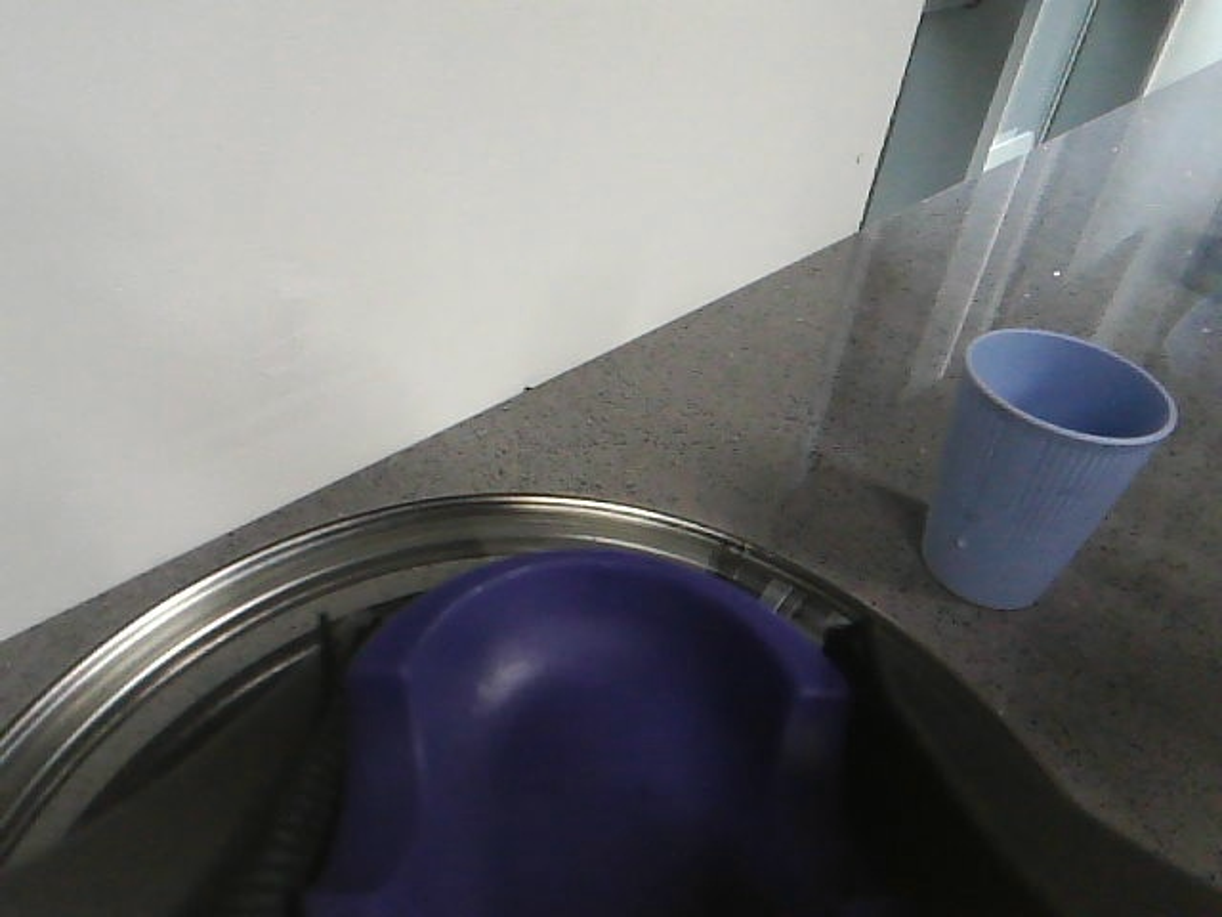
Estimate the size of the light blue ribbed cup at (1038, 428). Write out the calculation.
Physical size ≈ 12.1 cm
Edges: (929, 568), (1102, 347)
Size in pixels = sqrt((1102 - 929)^2 + (568 - 347)^2) = 281 px
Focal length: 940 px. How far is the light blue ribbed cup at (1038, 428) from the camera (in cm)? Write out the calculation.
Depth = focal length * physical size / size in pixels = 940 * 12.1 / 281 = 40.5 cm
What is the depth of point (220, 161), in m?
0.32
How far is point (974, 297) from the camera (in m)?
0.66
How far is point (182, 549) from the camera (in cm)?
39.2
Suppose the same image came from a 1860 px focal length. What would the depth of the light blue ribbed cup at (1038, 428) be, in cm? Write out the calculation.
Depth = focal length * physical size / size in pixels = 1860 * 12.1 / 281 = 80.1 cm
